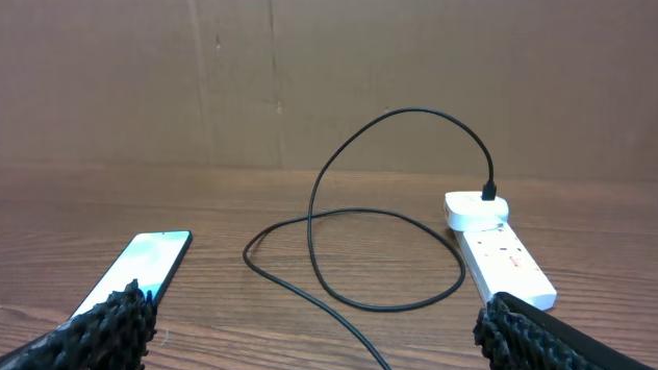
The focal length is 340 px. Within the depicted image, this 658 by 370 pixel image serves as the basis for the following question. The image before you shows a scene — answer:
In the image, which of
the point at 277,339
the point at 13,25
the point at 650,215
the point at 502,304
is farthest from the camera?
the point at 13,25

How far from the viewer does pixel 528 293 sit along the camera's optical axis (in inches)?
12.23

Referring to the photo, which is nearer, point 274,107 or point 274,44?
point 274,44

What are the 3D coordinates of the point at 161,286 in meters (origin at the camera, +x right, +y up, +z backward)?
(-0.177, -0.107, -0.354)

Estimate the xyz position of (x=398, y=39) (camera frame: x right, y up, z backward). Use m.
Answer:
(0.110, 0.232, -0.536)

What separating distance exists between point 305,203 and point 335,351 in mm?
263

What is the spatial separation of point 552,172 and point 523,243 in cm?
24.2

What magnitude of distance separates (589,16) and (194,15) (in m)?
0.611

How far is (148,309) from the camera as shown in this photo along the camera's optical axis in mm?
91

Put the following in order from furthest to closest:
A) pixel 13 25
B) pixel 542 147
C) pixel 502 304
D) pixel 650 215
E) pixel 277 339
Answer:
1. pixel 13 25
2. pixel 542 147
3. pixel 650 215
4. pixel 277 339
5. pixel 502 304

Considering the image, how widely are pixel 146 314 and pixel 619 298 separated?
424 mm

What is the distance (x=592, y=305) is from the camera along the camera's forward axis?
0.328 m

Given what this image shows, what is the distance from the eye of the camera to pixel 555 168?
58.3 centimetres

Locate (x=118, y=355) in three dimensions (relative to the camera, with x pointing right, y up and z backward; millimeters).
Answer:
(-50, -40, -78)

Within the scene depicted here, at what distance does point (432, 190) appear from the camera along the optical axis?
55.2 centimetres

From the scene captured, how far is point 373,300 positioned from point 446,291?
7.7 centimetres

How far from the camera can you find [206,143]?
0.652 meters

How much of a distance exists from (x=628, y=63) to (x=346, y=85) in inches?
16.73

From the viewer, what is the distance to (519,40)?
0.514m

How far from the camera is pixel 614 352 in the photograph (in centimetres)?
6.3

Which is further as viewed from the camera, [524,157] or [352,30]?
[524,157]

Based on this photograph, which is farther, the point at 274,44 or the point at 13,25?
the point at 13,25

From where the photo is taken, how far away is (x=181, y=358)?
28.6 centimetres
